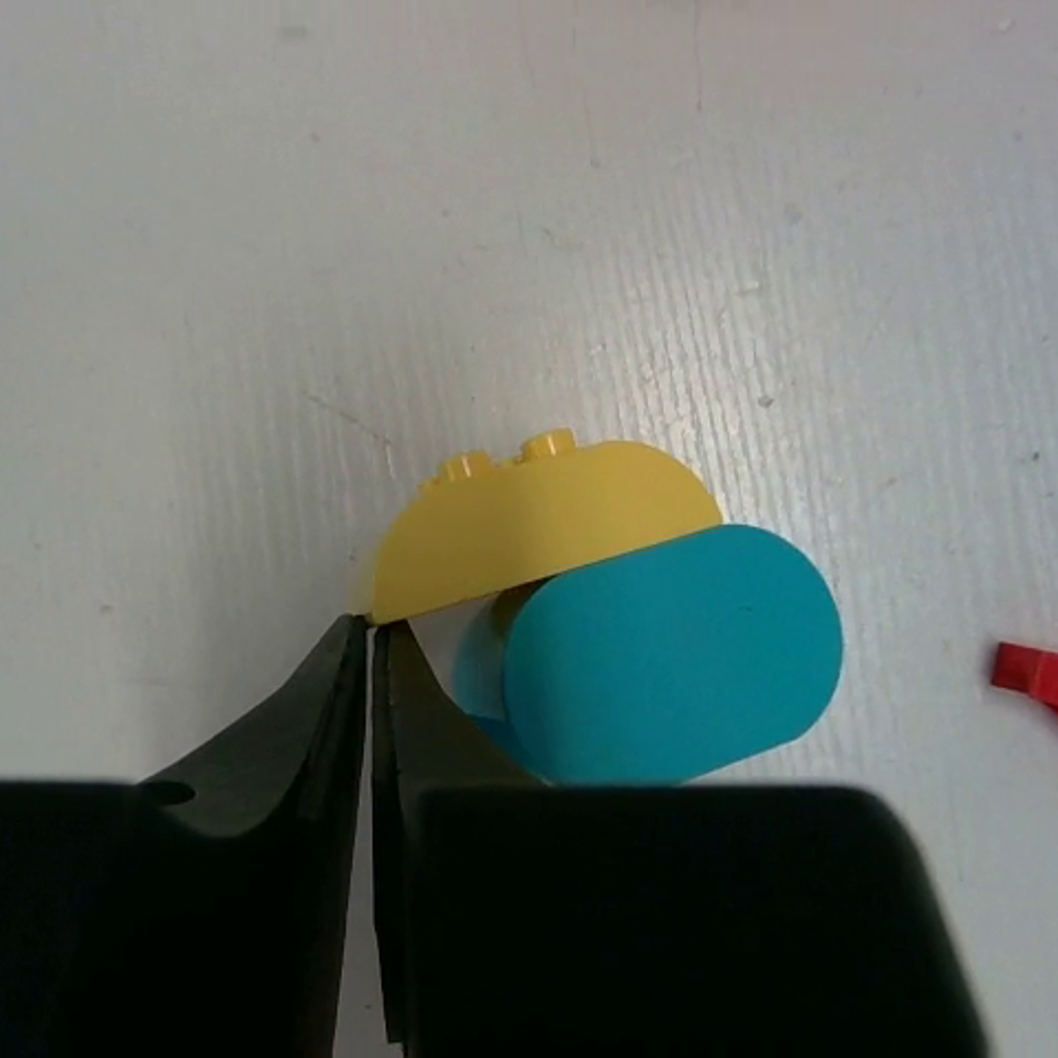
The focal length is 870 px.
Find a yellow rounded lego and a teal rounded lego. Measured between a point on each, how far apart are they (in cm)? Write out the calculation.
Yellow rounded lego: pixel (552, 525), depth ≈ 14.0 cm
Teal rounded lego: pixel (673, 651), depth ≈ 13.9 cm
Gap across the image ≈ 2.8 cm
Depth gap = 14.0 − 13.9 = 0.1 cm
Total distance = √(gap across the image² + depth gap²) = √(2.8² + 0.1²) = 2.8 cm
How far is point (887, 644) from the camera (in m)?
0.179
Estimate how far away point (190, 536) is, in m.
0.205
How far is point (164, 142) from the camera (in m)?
0.208
